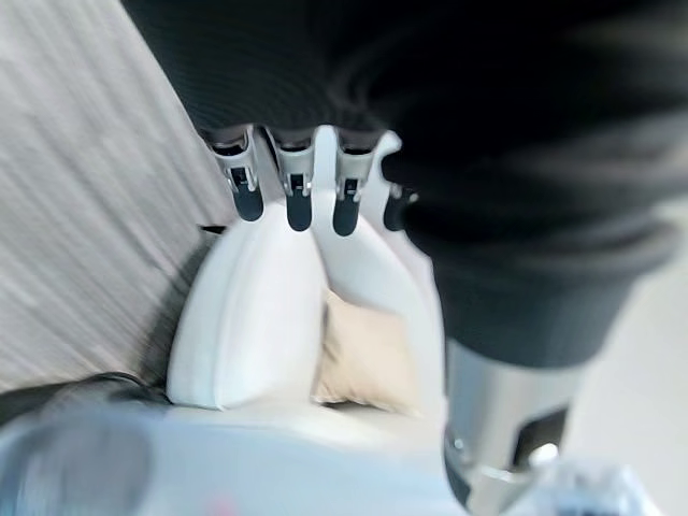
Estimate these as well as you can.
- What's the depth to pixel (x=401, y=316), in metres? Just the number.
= 1.010
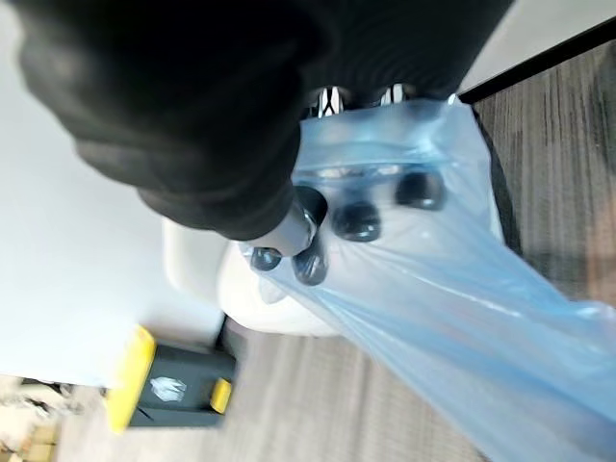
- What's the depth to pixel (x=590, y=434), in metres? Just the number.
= 0.173
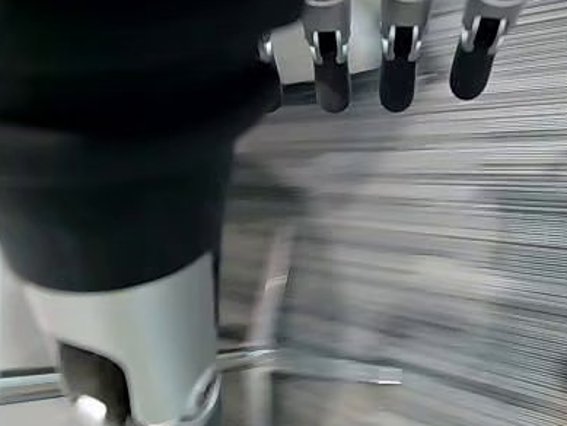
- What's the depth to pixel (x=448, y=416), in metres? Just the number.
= 0.599
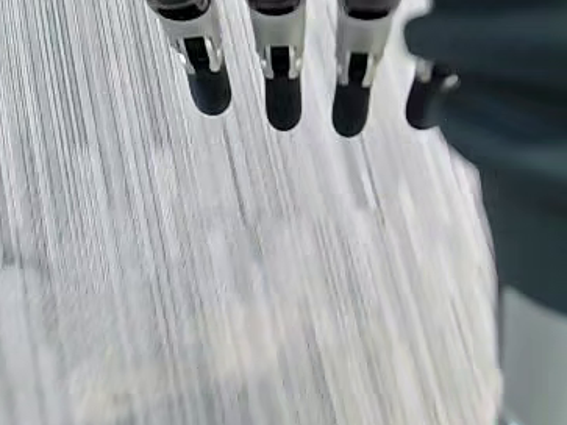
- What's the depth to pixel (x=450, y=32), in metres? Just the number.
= 0.080
